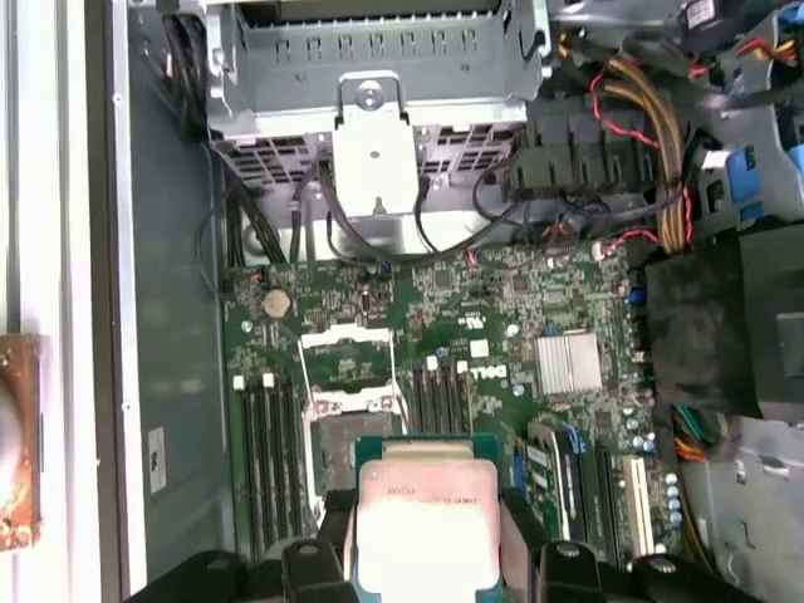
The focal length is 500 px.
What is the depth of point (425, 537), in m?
0.15
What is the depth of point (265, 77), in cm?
29.7
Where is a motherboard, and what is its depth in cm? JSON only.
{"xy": [509, 344], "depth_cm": 37.0}
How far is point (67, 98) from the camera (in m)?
0.40
